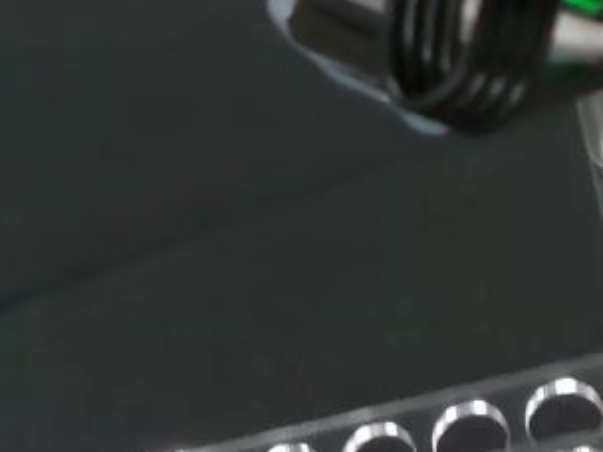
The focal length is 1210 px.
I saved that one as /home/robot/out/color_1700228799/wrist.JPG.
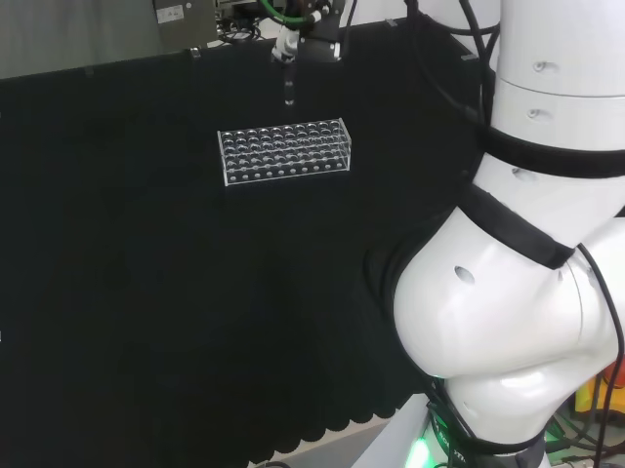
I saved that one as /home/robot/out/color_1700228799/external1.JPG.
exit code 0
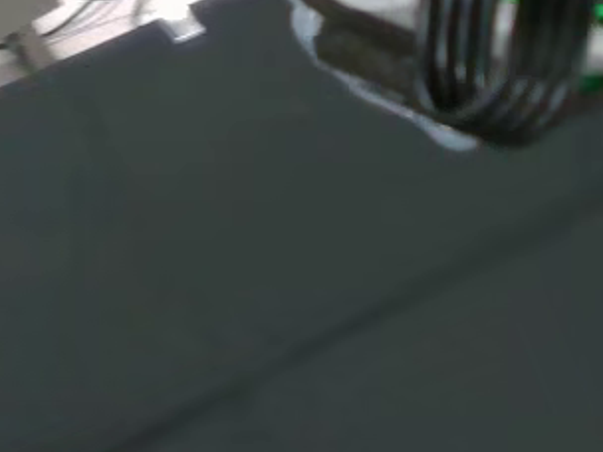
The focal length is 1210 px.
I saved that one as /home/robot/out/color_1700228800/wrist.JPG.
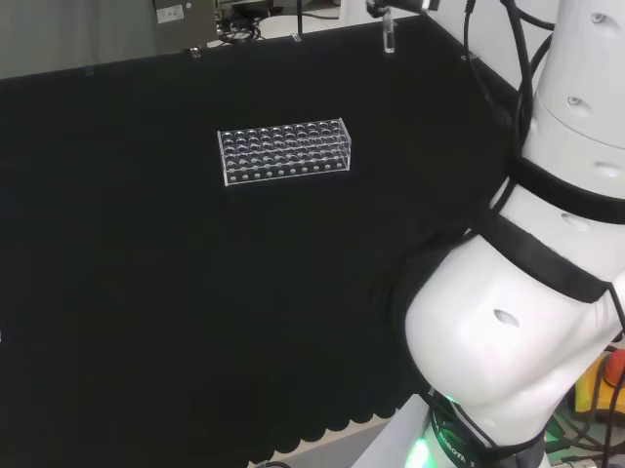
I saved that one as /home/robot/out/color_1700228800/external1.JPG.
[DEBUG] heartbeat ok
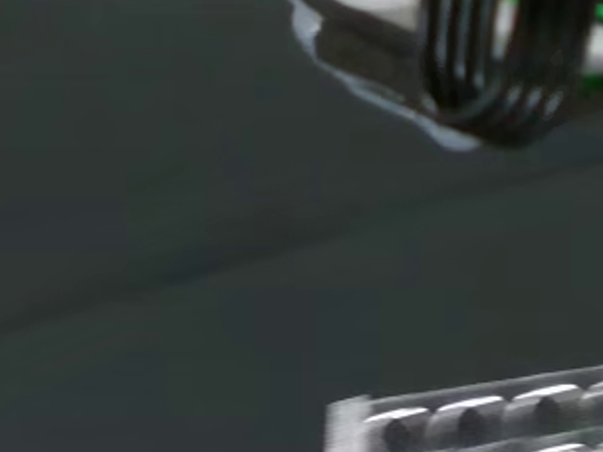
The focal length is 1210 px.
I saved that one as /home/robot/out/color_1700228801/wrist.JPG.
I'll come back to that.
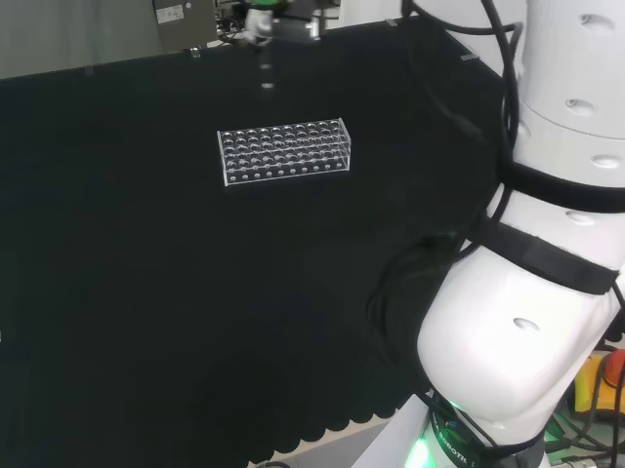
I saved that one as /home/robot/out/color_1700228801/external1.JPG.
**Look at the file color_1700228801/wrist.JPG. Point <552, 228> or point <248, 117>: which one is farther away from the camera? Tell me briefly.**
My answer is point <248, 117>.

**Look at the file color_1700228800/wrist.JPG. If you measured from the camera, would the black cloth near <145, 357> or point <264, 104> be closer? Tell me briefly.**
The black cloth near <145, 357>, by the look of it.

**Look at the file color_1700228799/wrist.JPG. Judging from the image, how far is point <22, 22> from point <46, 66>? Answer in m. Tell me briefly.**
0.04 m or so.

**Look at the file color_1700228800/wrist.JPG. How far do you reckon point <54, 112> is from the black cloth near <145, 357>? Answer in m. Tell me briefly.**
Roughly 0.24 m in a straight line.

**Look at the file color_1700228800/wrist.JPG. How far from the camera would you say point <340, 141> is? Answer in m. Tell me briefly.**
It's about 0.68 m away.

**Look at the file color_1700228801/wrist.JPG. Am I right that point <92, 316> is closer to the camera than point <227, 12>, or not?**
yes

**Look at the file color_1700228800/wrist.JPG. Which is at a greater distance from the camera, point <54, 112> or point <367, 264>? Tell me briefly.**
I'd go with point <54, 112>.

